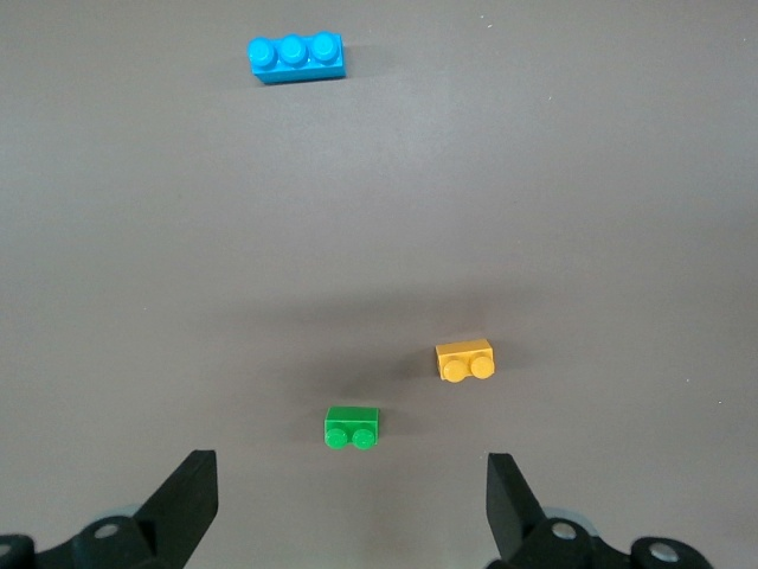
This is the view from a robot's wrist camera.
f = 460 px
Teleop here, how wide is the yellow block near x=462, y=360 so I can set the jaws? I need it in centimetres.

Around 6.1 cm.

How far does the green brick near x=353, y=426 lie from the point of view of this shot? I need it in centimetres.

Around 54.5 cm.

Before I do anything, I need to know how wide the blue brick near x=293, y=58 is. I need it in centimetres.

Around 4.9 cm.

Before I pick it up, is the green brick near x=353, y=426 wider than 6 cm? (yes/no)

No.

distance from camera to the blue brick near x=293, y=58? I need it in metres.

Around 0.454 m.

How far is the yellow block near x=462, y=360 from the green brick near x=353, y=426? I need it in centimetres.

Around 15.1 cm.

